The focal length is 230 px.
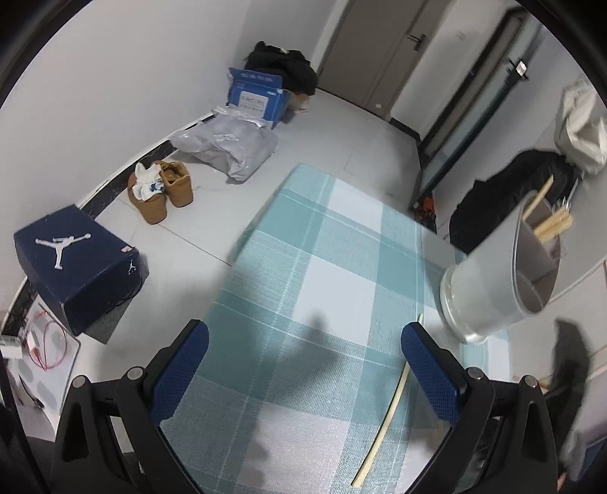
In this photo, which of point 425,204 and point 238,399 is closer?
point 238,399

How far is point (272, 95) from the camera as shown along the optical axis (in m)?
0.95

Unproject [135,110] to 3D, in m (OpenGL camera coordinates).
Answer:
(-0.561, 0.500, -0.508)

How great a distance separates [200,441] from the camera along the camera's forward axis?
115 millimetres

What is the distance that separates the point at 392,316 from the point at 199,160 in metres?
0.94

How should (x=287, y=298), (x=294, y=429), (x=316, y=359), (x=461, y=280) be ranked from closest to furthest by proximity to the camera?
(x=294, y=429) → (x=316, y=359) → (x=287, y=298) → (x=461, y=280)

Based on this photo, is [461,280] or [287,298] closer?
[287,298]

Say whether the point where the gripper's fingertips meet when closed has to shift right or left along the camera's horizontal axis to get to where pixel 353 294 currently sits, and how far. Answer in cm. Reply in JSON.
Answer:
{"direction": "right", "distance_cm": 4.9}

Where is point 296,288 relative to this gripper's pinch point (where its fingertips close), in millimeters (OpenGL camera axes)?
(-5, 10, -74)

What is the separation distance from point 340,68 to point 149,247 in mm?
2345

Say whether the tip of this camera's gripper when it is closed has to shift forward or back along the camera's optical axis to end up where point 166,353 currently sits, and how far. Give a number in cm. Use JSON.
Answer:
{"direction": "back", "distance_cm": 5.6}

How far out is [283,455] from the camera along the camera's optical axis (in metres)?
0.13

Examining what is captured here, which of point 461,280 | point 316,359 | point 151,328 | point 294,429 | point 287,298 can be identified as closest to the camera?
point 294,429

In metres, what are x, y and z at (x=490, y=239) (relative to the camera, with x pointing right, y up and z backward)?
(0.207, 0.022, -0.196)

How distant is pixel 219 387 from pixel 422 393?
0.19 m

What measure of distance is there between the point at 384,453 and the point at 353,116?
84.11 inches

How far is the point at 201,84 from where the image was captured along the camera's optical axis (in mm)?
728

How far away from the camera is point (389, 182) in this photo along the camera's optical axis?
1237 mm

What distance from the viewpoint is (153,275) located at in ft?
1.83

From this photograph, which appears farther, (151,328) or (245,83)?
(245,83)

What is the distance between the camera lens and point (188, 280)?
589 millimetres

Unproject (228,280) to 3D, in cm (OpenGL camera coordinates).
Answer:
(-6.2, -1.7, -18.8)

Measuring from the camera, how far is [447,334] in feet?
0.76

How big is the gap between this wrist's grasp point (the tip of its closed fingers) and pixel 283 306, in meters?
0.06

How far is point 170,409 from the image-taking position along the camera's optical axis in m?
0.06

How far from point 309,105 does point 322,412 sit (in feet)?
6.34

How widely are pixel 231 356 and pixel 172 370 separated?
0.09 m
